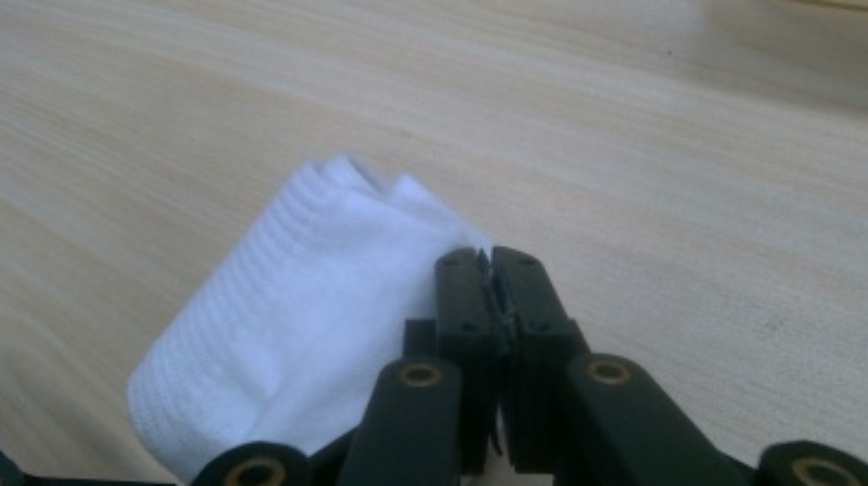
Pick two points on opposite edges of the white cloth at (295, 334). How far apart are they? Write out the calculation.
Real size ≈ 6.9 cm
Edges: (180, 474), (418, 186)
Size in the image = √((418 − 180)² + (474 − 186)²) = 374 px
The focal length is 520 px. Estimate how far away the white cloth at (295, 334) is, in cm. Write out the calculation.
Distance from the camera = focal length × real size ÷ size in the image = 520 × 6.9 ÷ 374 = 9.6 cm
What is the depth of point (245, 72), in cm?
19.0
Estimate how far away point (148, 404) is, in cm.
9.7
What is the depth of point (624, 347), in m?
0.12
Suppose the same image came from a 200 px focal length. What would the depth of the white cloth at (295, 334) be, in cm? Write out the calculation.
Distance from the camera = focal length × real size ÷ size in the image = 200 × 6.9 ÷ 374 = 3.7 cm
